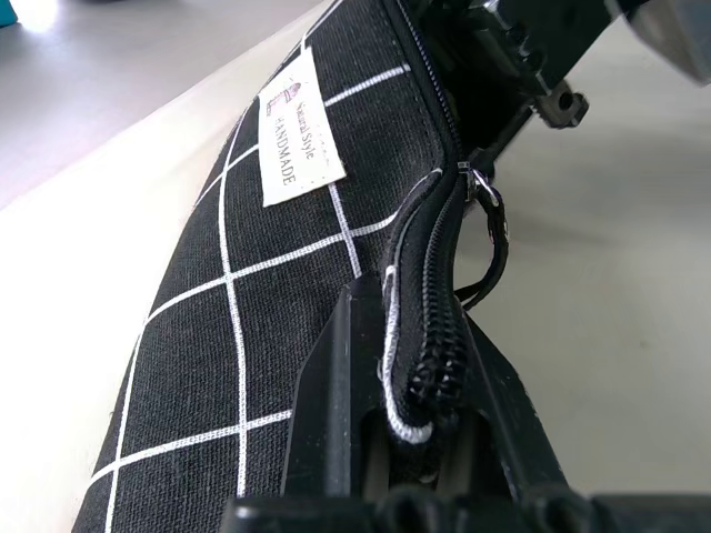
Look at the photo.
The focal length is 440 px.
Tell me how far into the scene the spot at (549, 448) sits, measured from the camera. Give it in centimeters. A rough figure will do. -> 6 cm
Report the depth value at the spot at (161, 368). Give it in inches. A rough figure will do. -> 5 in
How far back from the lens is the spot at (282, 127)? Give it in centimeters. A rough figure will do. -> 13 cm
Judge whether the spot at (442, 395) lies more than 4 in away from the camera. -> no
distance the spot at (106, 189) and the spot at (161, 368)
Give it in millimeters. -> 146 mm
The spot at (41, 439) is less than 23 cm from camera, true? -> yes
